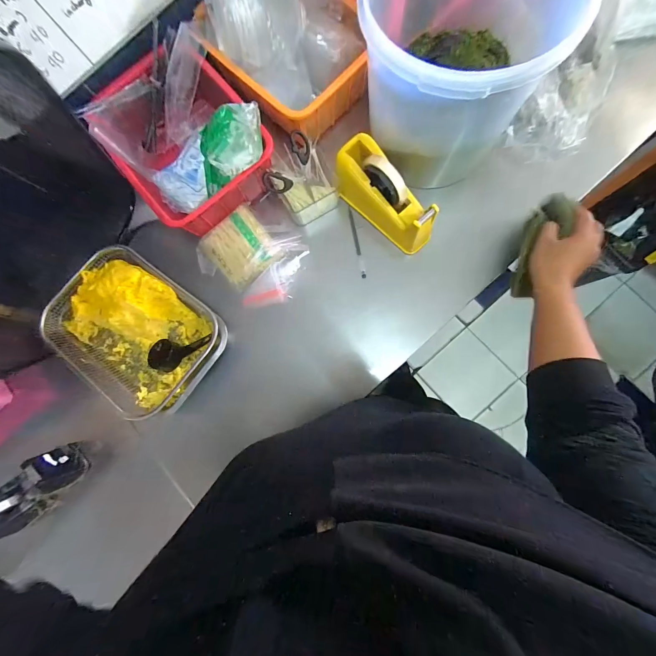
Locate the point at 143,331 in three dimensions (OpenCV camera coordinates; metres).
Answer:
(-0.341, 0.006, 0.568)

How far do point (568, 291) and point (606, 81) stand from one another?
427 mm

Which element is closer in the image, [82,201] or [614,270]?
[82,201]

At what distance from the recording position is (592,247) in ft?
1.41

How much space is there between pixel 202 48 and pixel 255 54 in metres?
0.10

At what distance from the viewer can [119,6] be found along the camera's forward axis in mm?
480

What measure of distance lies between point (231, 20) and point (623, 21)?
700 millimetres

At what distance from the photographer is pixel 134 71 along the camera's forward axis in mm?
540

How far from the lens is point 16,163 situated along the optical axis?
0.57m

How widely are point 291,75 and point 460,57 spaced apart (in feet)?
0.93

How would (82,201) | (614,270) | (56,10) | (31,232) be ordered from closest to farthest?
(56,10)
(31,232)
(82,201)
(614,270)

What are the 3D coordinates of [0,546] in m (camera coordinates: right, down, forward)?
(-0.530, 0.354, 0.498)

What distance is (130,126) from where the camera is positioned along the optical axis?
1.931 feet

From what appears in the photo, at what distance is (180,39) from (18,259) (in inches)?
21.09

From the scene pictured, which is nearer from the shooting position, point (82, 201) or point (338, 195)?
point (338, 195)

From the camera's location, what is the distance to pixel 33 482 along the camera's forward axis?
513 millimetres

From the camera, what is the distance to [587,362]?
0.36 meters

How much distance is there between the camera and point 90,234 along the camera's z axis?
77.5cm

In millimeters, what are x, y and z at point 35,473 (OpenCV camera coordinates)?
(-489, 243, 514)

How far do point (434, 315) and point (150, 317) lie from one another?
1.845 feet

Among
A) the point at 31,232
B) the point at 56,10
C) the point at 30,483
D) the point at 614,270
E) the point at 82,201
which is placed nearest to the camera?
the point at 56,10

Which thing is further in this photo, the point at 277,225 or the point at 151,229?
the point at 151,229

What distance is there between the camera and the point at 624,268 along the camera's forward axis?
1105 millimetres
